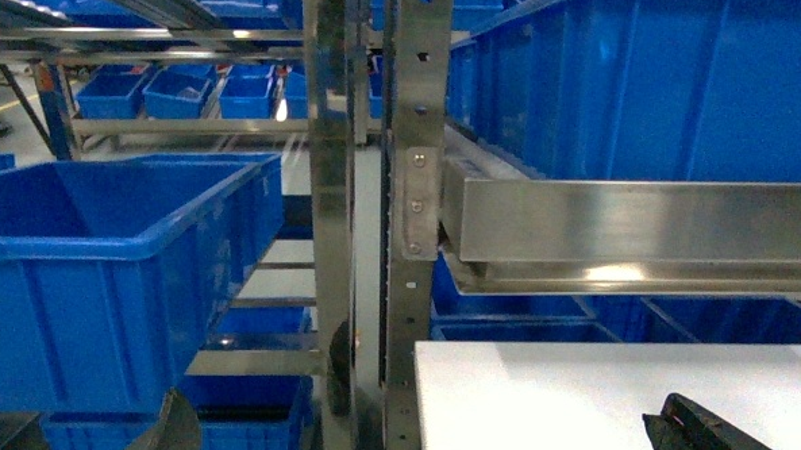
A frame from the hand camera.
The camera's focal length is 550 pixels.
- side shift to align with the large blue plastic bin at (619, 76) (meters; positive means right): 0.178
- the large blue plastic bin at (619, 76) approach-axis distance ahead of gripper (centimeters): 37.3
